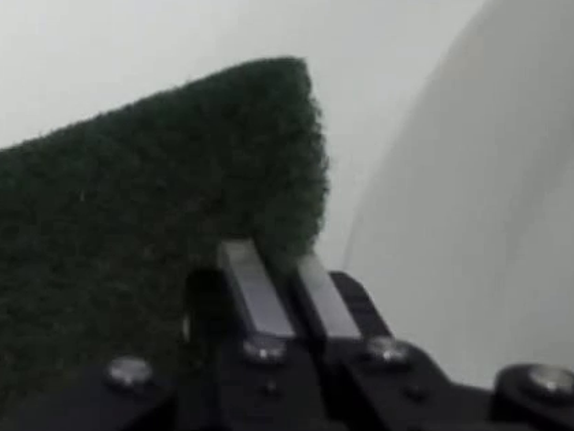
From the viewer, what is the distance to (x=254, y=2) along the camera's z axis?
0.678ft

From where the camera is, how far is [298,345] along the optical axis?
5.31 inches

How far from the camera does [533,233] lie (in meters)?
0.22

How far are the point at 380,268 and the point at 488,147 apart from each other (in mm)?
34

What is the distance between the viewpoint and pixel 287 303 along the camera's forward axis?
0.16 meters

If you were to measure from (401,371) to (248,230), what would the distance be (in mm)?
53

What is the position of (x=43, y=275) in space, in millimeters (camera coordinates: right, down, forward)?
(-44, 11, 166)

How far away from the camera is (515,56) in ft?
0.67

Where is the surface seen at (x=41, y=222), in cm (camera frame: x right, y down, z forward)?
(-4.4, 0.1, 16.5)

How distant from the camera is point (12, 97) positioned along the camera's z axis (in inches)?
7.70

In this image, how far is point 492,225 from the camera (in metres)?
0.22

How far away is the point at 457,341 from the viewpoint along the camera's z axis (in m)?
0.22

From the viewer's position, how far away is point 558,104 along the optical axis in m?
0.21

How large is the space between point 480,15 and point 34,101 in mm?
91

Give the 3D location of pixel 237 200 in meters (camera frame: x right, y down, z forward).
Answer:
(-0.010, -0.003, 0.176)

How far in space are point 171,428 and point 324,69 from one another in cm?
11.2
